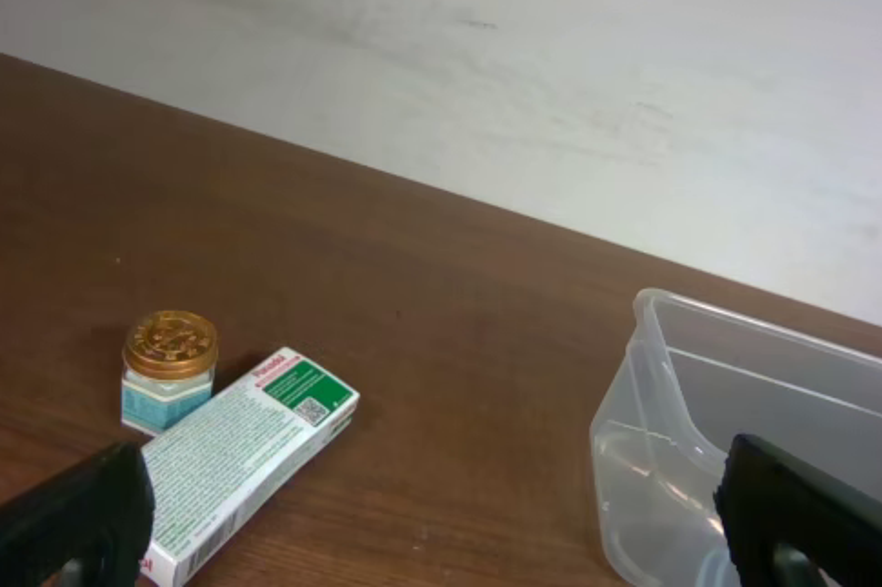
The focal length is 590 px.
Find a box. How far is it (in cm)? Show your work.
Pixel: (224, 458)
Opposite edges: (186, 419), (265, 499)
Size in the image = √((265 − 186)² + (499 − 419)²) = 112 px
Physical size ≈ 5.0 cm
Distance = focal length × physical size / size in the image = 590 × 5.0 / 112 = 26.3 cm
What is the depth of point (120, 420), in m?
0.28
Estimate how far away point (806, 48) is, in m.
0.54
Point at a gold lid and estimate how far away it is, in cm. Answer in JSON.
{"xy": [171, 342], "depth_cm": 26.6}
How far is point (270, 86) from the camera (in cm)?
61.1
